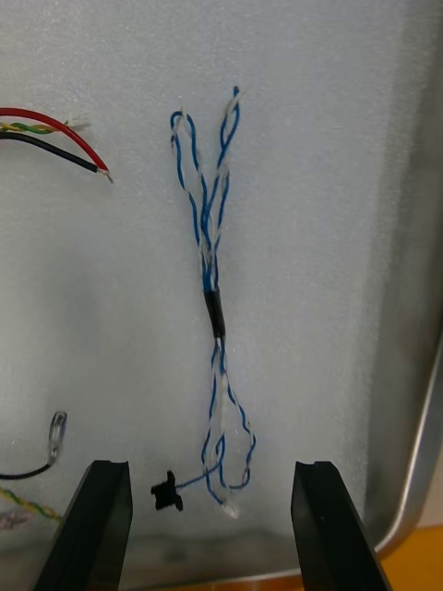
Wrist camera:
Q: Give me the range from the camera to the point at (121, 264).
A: 12.2 cm
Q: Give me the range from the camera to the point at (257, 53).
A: 10.4 cm
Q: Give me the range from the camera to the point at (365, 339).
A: 14.6 cm
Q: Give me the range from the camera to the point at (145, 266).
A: 12.3 cm
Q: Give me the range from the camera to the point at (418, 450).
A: 13.2 cm
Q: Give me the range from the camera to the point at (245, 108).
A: 11.0 cm
